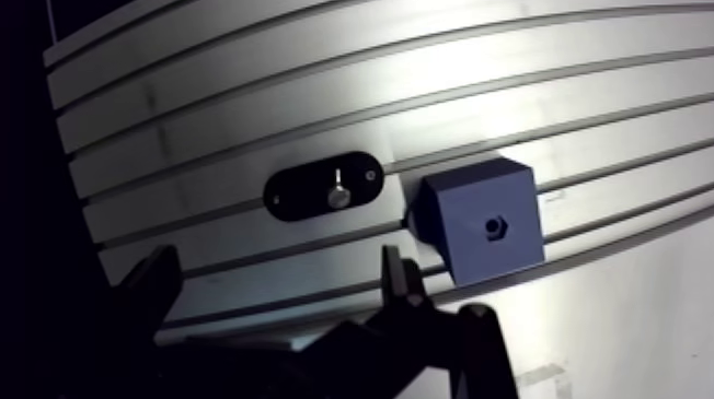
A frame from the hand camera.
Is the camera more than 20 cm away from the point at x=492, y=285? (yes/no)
Yes
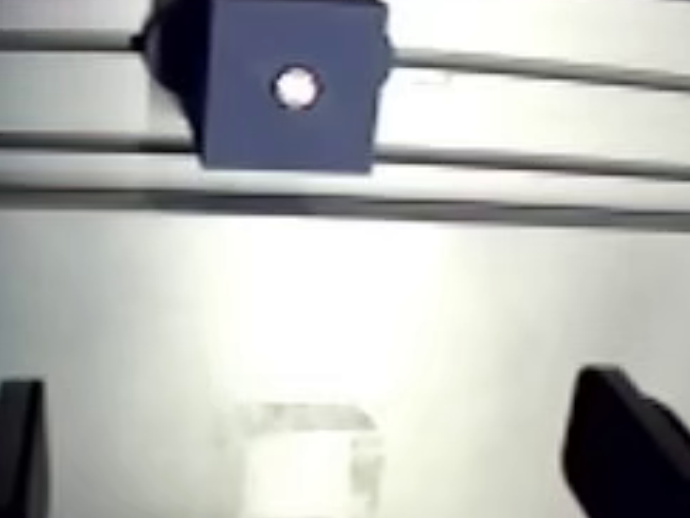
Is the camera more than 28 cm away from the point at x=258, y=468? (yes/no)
Yes
